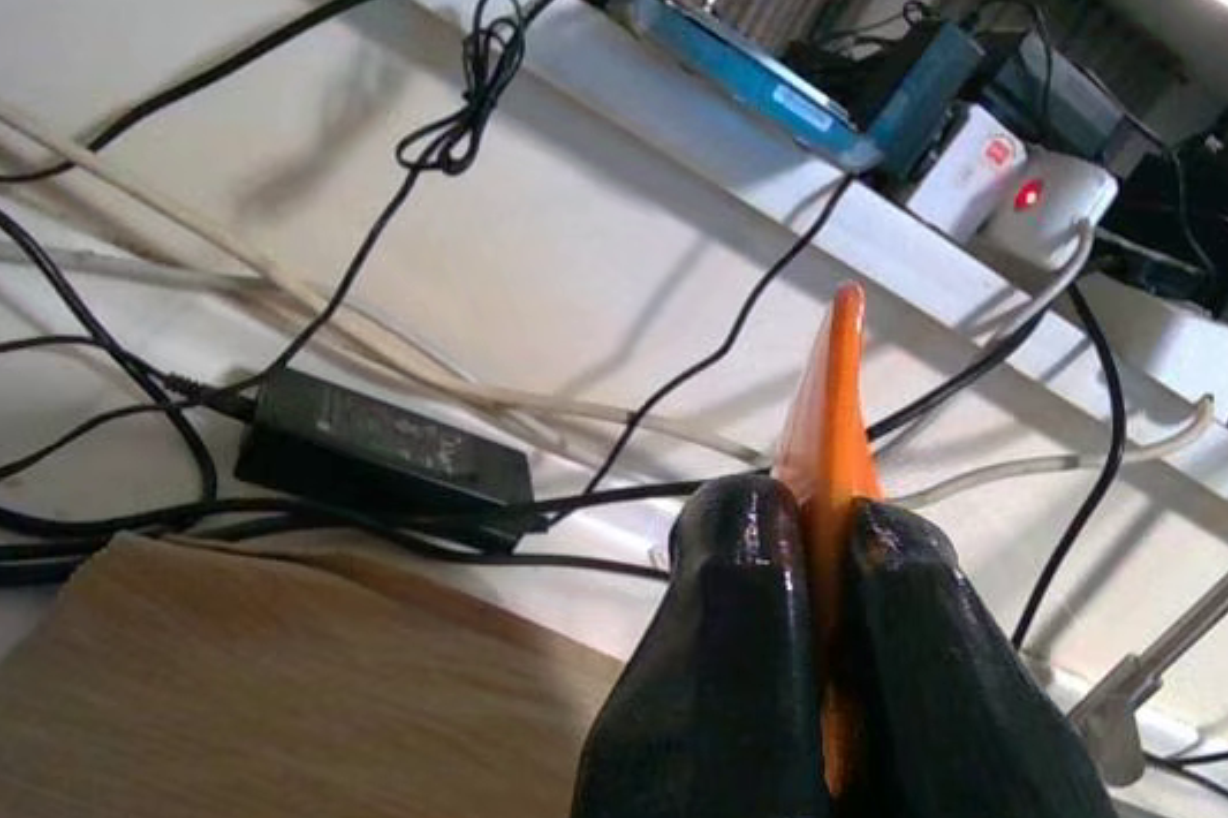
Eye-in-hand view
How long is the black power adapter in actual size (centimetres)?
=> About 12.7 cm.
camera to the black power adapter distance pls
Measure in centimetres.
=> About 41.3 cm.
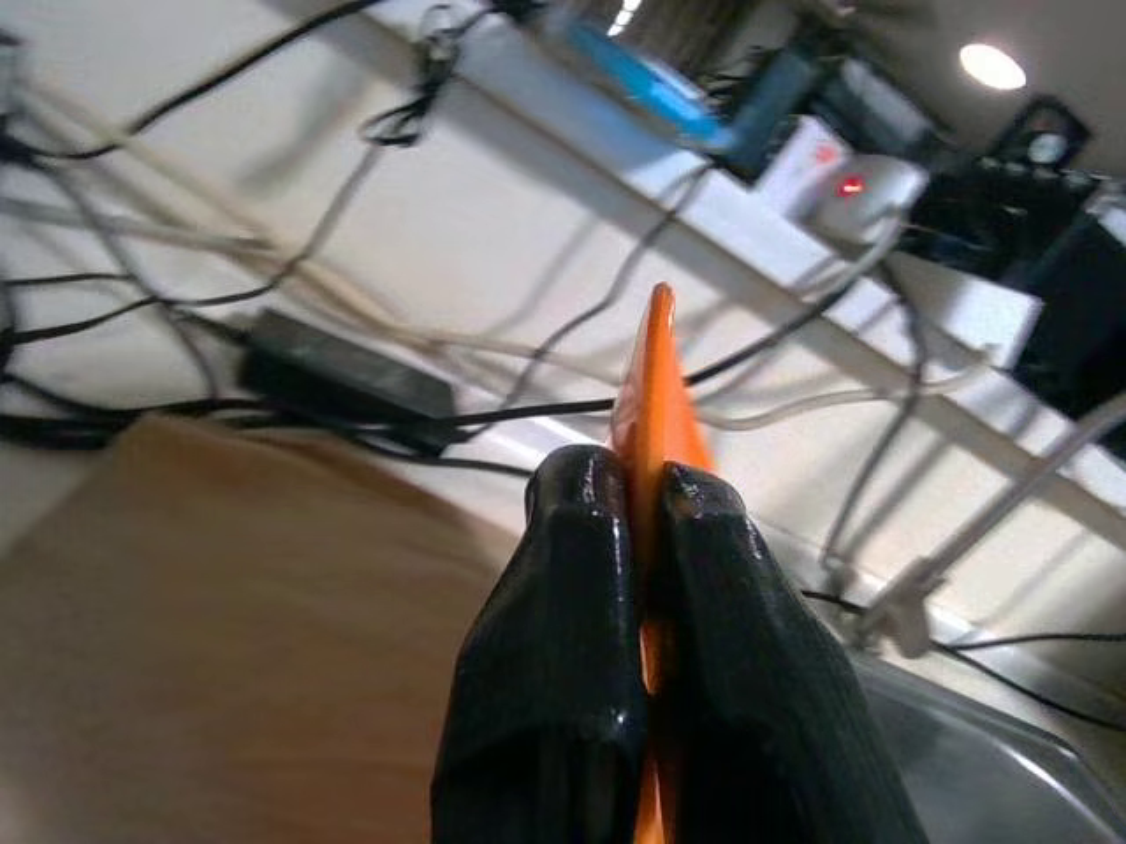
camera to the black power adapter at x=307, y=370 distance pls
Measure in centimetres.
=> About 41.1 cm.
